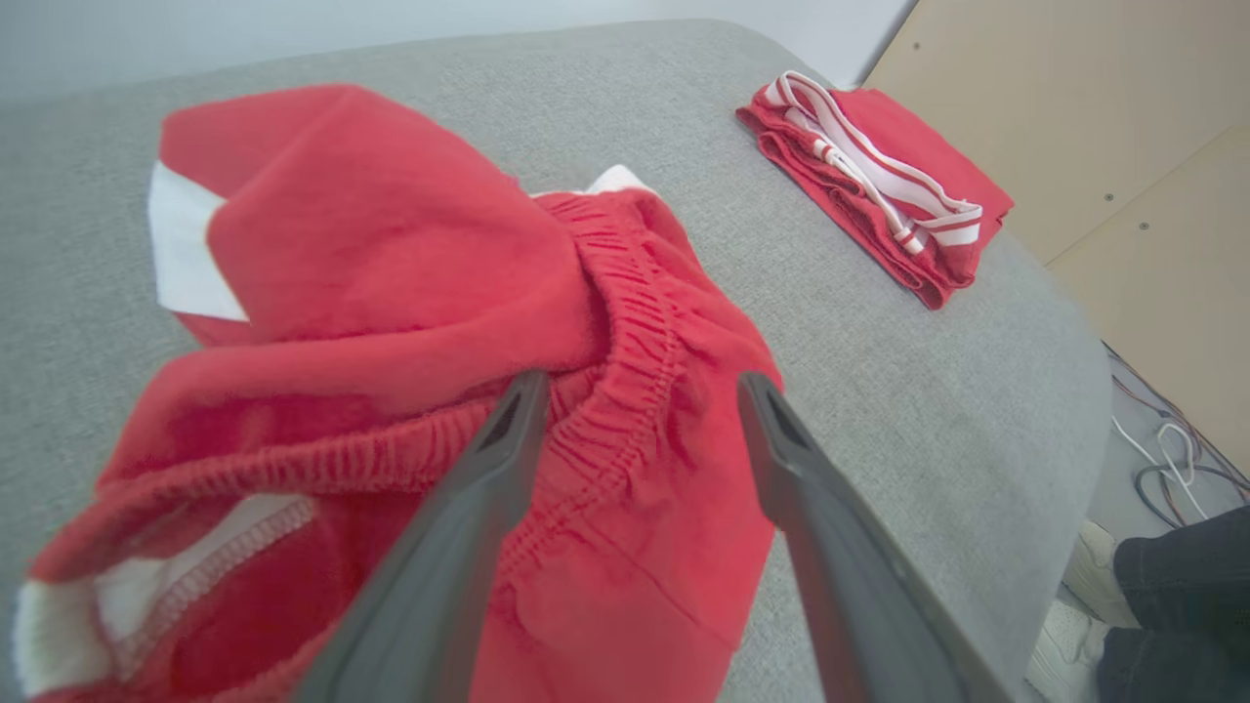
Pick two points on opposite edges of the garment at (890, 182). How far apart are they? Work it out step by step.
Actual span ≈ 16.1 cm
Opposite edges: (776, 79), (978, 261)
Span in the image = √((978 − 776)² + (261 − 79)²) = 272 px
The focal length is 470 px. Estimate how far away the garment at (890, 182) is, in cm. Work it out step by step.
Depth = focal length × actual span / span in the image = 470 × 16.1 / 272 = 27.8 cm
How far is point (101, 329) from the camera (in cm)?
13.3
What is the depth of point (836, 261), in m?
0.268
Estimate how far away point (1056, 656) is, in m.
0.490
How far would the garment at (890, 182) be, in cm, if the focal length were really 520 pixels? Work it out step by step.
Depth = focal length × actual span / span in the image = 520 × 16.1 / 272 = 30.8 cm
